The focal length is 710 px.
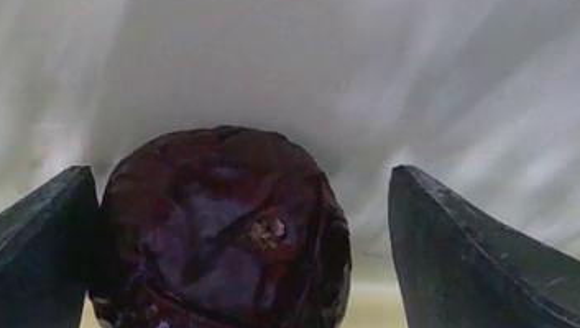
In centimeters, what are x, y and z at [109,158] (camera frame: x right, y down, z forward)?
(-3.9, -0.1, 15.2)

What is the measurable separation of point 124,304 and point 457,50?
8.0cm

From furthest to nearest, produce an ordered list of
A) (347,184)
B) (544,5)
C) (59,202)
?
(347,184) > (544,5) > (59,202)

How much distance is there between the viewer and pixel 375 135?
15.2 cm

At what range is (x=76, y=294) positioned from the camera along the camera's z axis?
0.409 ft

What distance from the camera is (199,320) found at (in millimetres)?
122

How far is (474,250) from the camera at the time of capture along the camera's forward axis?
98 mm

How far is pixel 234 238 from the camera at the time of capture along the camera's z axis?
12.3 cm

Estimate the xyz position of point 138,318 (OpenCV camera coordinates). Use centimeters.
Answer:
(-2.6, 2.7, 12.4)

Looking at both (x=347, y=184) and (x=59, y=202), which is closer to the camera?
(x=59, y=202)

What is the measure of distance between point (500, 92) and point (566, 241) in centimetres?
4.6

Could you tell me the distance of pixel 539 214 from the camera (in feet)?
0.55

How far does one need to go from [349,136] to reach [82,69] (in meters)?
0.06

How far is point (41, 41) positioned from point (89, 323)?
6.2cm

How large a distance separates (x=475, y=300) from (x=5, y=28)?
0.10 meters

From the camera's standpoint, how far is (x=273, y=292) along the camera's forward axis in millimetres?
124

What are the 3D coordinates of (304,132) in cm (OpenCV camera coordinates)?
(0.3, -0.7, 15.0)

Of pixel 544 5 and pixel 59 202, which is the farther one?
pixel 544 5

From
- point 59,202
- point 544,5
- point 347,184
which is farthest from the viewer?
point 347,184

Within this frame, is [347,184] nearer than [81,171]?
No

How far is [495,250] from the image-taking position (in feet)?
0.32

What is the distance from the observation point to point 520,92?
0.15m

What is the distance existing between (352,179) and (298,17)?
0.04 metres
